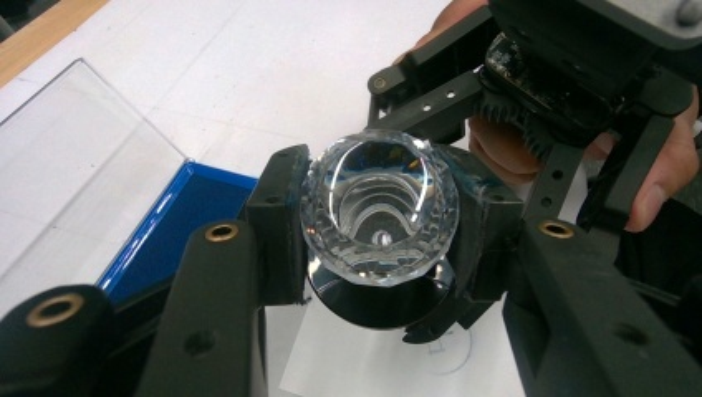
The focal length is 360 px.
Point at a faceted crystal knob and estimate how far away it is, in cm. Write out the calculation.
Position in the image: (378, 202)
Edge pixels: (379, 131), (379, 285)
Size in pixels = 285 − 131 = 154 px
Real size ≈ 4.1 cm
Distance from the camera = focal length × real size / size in pixels = 360 × 4.1 / 154 = 9.6 cm
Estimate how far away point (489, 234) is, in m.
0.083
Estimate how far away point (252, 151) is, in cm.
27.5
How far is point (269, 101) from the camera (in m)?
0.304
